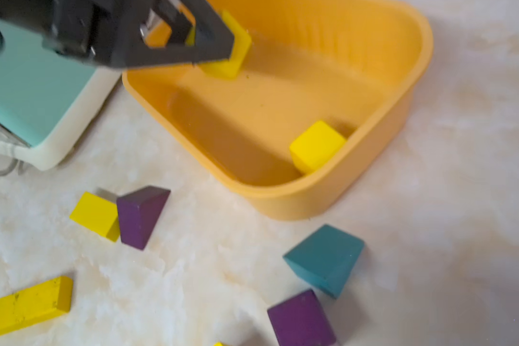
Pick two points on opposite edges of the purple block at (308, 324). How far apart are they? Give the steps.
Actual size ≈ 3.0 cm
Endpoints: (276, 339), (326, 316)
Size in pixels = √((326 − 276)² + (339 − 316)²) = 55 px
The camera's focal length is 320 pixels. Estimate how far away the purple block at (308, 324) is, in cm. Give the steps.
Depth = focal length × actual size ÷ size in pixels = 320 × 3.0 ÷ 55 = 17.5 cm
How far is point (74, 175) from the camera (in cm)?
37.8
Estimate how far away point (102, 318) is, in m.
0.27
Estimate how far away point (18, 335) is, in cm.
29.8
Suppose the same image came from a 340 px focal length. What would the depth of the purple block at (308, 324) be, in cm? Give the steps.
Depth = focal length × actual size ÷ size in pixels = 340 × 3.0 ÷ 55 = 18.5 cm
